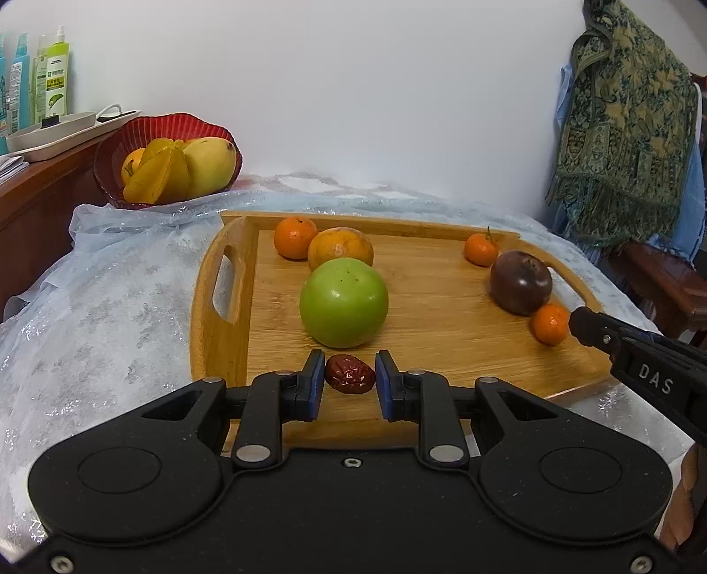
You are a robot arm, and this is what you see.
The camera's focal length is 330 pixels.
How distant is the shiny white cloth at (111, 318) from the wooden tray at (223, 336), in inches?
The wooden tray at (223, 336) and the shiny white cloth at (111, 318) sit about 4.7 in from each other.
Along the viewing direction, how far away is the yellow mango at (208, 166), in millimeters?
In camera coordinates, the yellow mango at (208, 166) has a depth of 363 mm.
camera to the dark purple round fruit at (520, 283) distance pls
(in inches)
The dark purple round fruit at (520, 283) lies at roughly 10.6 in from the camera.
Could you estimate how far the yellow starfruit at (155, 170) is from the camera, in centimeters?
From where the picture was taken, the yellow starfruit at (155, 170) is about 31.2 cm away.
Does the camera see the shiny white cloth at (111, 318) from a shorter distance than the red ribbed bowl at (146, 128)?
yes
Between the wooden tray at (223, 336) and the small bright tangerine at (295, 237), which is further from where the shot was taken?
For the small bright tangerine at (295, 237) versus the wooden tray at (223, 336), the deeper object is the small bright tangerine.
